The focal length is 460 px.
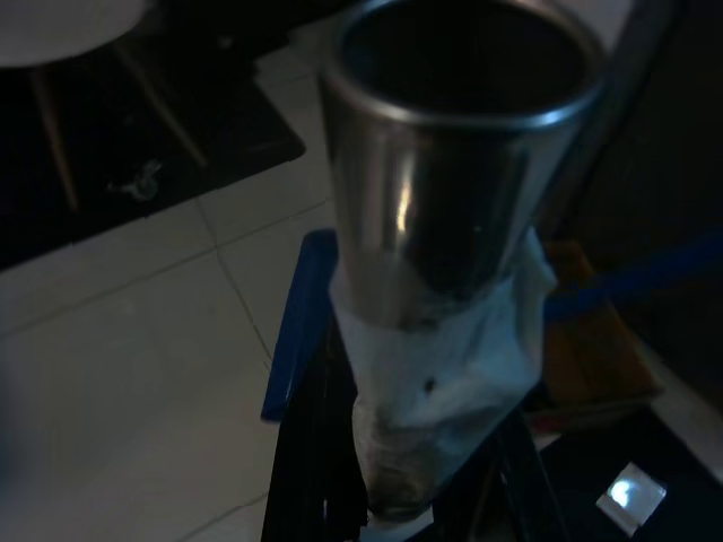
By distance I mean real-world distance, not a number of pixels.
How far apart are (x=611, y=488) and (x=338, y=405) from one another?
1.080 m

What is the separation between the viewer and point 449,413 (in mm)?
64

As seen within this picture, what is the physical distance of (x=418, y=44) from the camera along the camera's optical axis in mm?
64

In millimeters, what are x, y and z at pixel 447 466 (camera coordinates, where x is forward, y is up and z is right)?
(66, -29, 12)

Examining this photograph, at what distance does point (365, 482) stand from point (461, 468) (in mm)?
14

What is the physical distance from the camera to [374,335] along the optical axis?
0.062 metres

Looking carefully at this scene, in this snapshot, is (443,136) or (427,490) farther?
(427,490)

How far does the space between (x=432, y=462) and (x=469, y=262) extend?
3.0 cm

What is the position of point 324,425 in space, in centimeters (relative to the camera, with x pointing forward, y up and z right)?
(6.6, -2.2, -0.6)

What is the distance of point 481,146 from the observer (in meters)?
0.048

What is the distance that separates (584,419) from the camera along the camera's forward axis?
917mm

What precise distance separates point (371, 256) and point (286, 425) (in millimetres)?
29

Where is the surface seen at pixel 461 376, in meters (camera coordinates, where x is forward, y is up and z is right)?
(0.063, -0.015, 0.013)

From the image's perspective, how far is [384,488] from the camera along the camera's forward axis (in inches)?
2.66

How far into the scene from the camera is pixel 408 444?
6.4 cm

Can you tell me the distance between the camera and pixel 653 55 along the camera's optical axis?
2.728 ft

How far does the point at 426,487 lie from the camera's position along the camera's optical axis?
0.221ft

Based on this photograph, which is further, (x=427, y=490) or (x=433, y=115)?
(x=427, y=490)

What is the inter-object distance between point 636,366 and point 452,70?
1052 mm
